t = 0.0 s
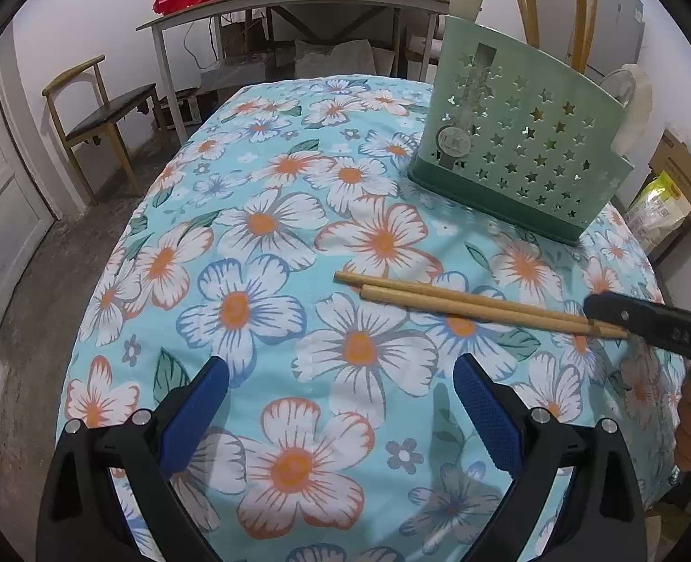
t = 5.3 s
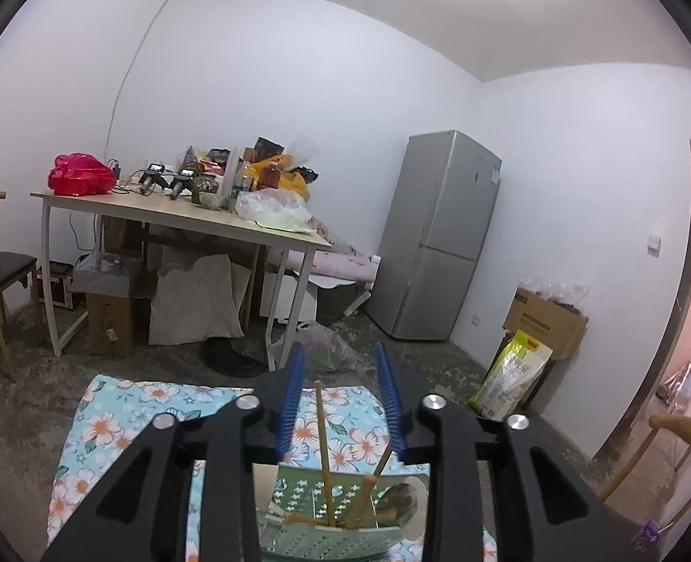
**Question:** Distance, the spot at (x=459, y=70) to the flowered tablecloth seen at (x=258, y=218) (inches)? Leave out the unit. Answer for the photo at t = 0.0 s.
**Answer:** 6.4

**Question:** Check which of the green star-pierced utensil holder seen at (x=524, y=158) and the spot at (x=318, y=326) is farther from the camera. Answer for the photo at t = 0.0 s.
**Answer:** green star-pierced utensil holder seen at (x=524, y=158)

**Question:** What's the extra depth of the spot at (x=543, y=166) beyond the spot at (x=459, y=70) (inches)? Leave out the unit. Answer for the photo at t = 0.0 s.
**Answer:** 1.0

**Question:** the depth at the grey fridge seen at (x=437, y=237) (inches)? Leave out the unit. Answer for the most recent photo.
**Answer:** 75.8

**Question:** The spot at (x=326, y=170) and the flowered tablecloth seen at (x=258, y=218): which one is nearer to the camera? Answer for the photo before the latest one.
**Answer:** flowered tablecloth seen at (x=258, y=218)

